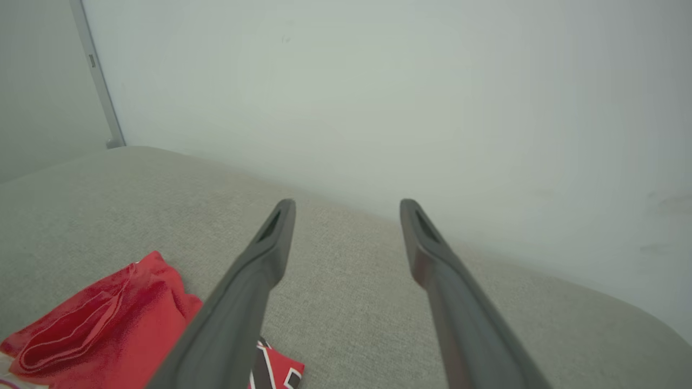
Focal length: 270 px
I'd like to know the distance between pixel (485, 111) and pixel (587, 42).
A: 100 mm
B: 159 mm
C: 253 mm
B
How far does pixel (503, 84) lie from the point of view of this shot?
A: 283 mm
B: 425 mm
B
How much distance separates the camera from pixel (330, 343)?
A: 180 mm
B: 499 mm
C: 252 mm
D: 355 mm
C
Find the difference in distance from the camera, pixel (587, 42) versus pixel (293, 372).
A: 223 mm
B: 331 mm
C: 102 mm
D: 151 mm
D
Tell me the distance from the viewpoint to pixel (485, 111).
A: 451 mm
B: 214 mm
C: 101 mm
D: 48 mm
A
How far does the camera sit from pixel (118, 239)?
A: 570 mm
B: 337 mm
B
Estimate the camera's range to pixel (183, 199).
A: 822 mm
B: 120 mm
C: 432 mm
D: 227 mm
C
